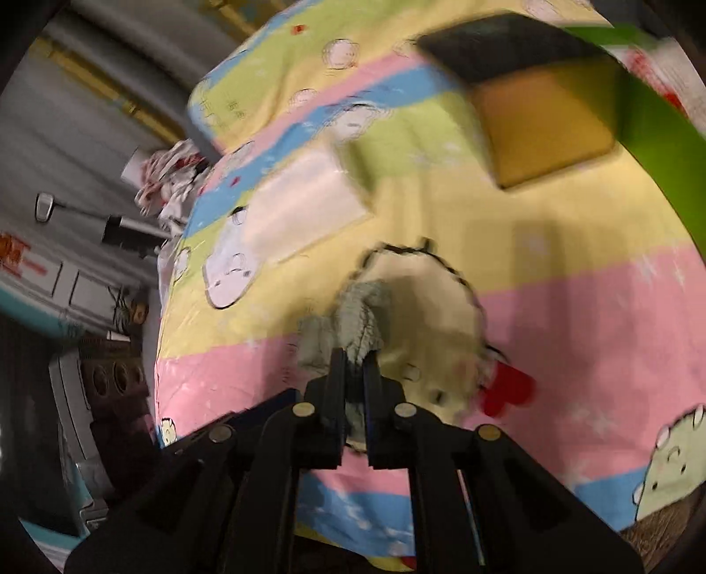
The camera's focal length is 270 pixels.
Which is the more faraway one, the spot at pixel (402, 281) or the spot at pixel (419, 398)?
The spot at pixel (402, 281) is further away.
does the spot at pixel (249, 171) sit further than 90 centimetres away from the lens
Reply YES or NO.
NO
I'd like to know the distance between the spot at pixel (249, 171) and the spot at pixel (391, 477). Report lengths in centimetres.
approx 46.7 centimetres
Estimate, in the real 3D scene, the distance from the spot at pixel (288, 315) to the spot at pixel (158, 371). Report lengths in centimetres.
Looks like 32.0 centimetres.
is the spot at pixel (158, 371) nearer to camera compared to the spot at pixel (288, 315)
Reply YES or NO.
NO
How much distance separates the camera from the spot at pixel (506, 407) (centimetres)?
Estimated at 11.8 centimetres.
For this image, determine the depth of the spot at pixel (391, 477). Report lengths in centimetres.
13.2 centimetres from the camera.
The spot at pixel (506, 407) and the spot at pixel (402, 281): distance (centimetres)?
They're about 10.6 centimetres apart.
